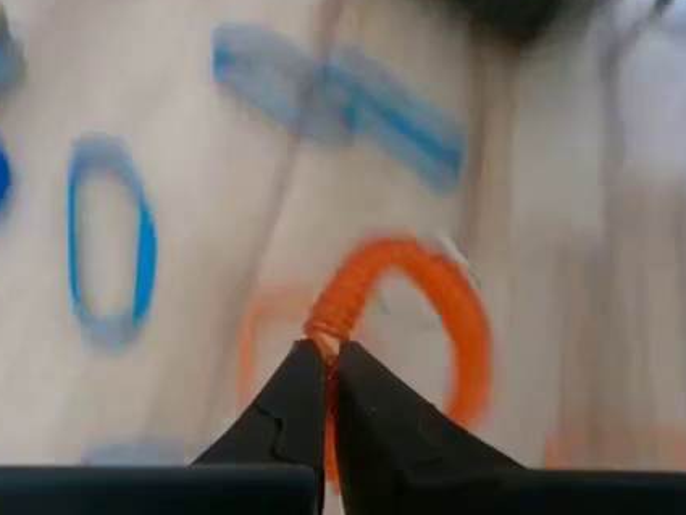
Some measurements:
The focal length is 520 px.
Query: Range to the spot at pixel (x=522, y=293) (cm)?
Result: 20.8 cm
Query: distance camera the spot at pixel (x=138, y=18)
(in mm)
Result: 243 mm
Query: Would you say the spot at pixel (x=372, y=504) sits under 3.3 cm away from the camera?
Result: Nope
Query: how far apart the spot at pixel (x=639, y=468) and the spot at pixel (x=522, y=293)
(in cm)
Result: 6.9 cm
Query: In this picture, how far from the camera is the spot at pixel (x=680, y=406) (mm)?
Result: 198 mm
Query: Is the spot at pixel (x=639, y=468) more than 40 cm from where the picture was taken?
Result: Nope
